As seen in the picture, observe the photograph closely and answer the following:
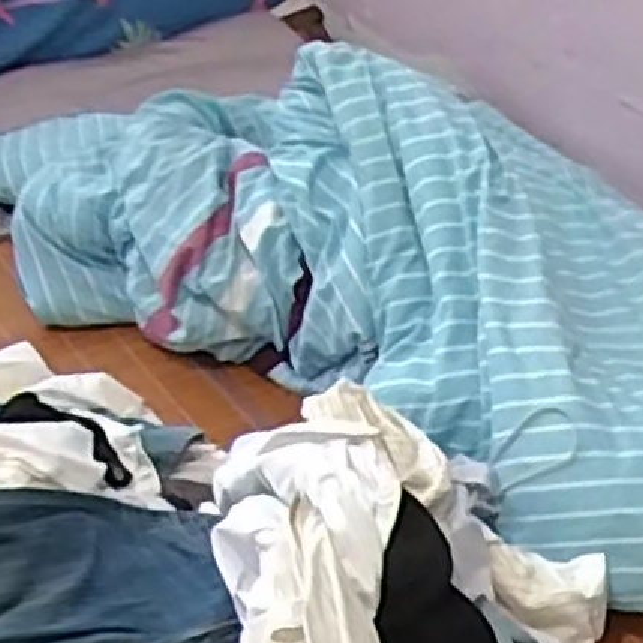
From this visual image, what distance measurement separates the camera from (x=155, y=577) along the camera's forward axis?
108.9 cm

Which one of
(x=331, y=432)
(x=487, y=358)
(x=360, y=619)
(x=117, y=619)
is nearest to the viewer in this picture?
(x=360, y=619)

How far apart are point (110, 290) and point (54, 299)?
0.087 meters

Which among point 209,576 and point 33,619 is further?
point 209,576

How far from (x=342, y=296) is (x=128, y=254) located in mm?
397

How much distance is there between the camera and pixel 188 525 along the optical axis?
1192 mm

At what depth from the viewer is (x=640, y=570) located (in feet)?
3.557

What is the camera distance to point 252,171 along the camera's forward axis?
5.084 feet

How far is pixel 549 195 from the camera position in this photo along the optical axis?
145.6cm

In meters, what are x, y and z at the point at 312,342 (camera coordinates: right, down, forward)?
(-0.010, 0.030, 1.464)

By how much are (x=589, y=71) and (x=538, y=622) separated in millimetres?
1105

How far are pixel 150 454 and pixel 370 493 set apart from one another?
0.435 metres

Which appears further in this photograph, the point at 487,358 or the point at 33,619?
the point at 487,358

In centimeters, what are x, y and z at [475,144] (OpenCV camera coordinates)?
(19.9, -22.5, 136.6)

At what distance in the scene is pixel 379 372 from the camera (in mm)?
1367

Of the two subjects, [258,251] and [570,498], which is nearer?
[570,498]

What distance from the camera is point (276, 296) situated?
151.0 centimetres

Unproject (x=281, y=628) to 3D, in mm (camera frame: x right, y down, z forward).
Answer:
(-35, 265, 909)

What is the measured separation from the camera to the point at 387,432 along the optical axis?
1.173 metres

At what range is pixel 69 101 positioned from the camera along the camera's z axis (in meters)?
2.298

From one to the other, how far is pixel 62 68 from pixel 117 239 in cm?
75.5

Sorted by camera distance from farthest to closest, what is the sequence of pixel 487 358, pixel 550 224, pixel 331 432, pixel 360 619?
pixel 550 224, pixel 487 358, pixel 331 432, pixel 360 619

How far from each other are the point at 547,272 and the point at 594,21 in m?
0.671
